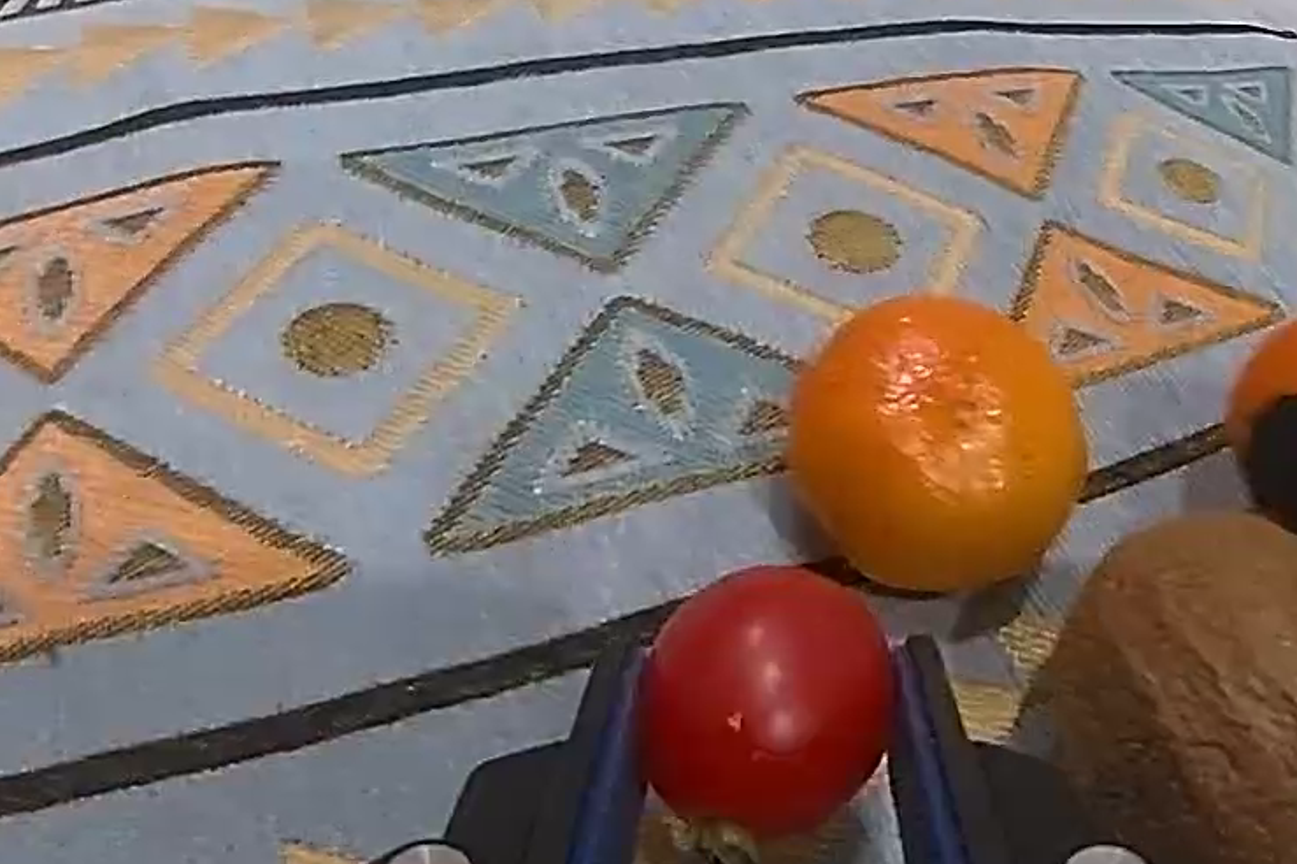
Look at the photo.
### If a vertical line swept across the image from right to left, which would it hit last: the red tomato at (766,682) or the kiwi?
The red tomato

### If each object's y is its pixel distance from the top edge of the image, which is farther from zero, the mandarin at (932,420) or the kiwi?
The kiwi

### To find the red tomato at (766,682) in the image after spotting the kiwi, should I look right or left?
Left

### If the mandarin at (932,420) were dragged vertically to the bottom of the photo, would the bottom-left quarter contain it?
No

